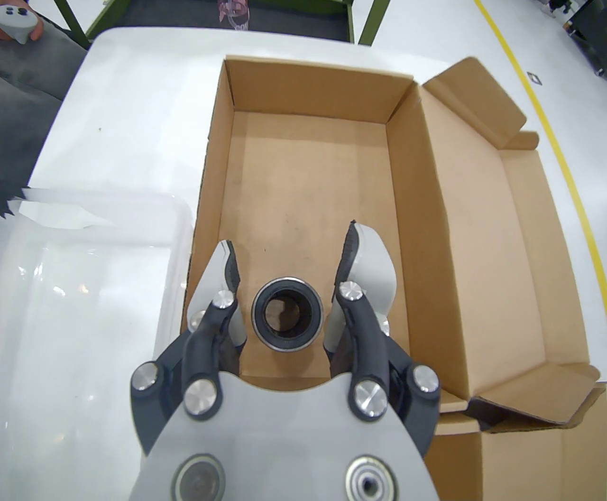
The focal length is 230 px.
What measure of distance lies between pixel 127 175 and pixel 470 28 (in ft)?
8.275

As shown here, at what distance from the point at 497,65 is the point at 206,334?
2357 mm

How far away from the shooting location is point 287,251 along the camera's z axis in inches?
9.62

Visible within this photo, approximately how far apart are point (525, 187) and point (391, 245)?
0.254 m

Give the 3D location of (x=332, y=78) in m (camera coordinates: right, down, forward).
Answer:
(0.040, -0.182, 0.247)

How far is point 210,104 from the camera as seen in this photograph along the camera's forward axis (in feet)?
0.960

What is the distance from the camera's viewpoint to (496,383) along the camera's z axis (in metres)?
0.175

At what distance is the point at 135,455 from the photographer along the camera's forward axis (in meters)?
0.184

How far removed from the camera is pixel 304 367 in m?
0.215

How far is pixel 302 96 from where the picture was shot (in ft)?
0.878

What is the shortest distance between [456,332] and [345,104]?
273 millimetres

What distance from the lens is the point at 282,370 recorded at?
213 millimetres

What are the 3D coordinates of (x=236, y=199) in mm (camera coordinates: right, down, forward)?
(-68, -47, 255)

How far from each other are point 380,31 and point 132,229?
1889mm

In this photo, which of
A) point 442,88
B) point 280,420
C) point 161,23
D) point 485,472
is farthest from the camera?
point 161,23

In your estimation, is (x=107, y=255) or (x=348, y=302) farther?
(x=107, y=255)

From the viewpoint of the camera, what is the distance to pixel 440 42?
1.413 meters

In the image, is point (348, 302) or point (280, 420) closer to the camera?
point (280, 420)

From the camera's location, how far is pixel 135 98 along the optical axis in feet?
0.939

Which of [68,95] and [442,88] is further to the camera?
[68,95]

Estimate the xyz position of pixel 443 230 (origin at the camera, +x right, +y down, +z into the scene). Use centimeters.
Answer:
(13.2, -1.0, 19.8)

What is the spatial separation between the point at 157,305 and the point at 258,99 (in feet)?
0.846

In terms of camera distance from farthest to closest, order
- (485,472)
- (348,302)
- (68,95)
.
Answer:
(68,95) > (485,472) > (348,302)
